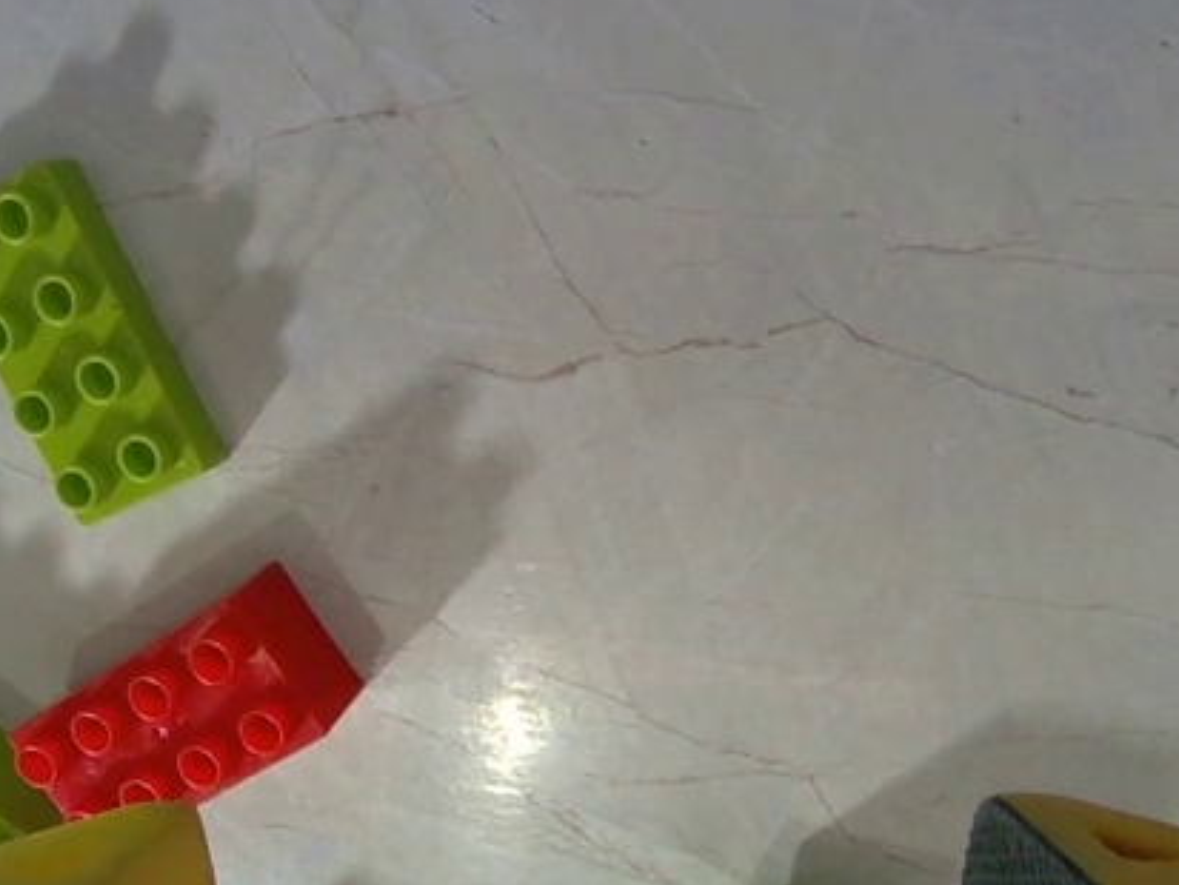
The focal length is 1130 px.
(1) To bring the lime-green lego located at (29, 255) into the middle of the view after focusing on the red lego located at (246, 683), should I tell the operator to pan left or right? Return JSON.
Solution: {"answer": "left"}
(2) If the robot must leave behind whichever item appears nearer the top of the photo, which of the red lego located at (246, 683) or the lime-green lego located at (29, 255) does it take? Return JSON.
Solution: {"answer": "the red lego"}
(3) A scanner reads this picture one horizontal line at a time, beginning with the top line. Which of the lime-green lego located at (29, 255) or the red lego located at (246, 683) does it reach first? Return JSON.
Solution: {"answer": "the lime-green lego"}
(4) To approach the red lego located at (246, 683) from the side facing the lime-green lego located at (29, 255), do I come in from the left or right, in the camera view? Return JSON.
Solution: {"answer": "left"}
